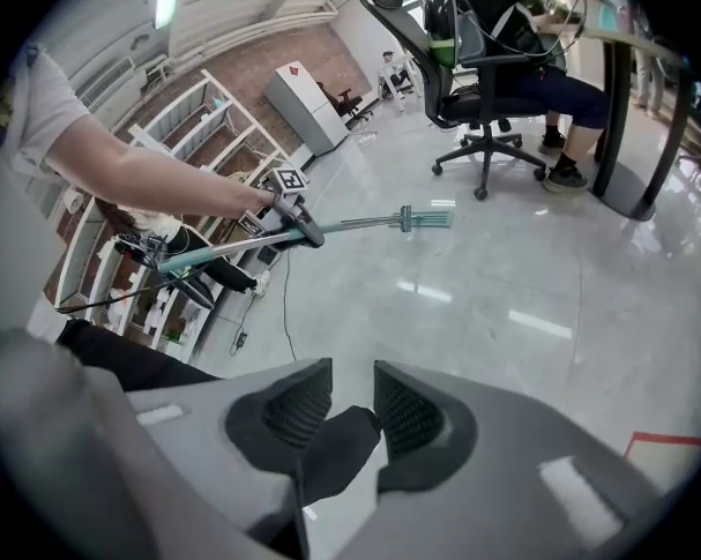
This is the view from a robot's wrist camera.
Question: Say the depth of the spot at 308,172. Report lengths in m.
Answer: Approx. 2.195 m.

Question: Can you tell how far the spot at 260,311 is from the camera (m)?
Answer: Approx. 1.209 m.

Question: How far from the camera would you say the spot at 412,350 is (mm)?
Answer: Approx. 601 mm.

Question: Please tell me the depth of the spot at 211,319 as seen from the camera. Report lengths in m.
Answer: Approx. 1.672 m.

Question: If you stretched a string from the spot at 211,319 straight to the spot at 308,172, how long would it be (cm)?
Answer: Approx. 227.0 cm.

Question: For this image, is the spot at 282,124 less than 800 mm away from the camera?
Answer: Nope.

